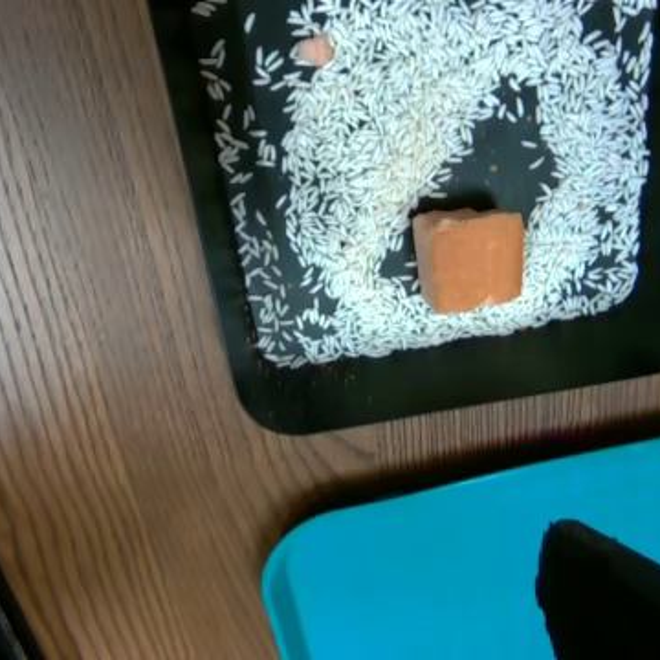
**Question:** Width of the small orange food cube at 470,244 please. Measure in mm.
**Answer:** 39 millimetres

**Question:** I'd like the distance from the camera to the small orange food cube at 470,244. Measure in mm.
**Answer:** 222 millimetres

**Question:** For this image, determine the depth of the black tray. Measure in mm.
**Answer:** 263 millimetres

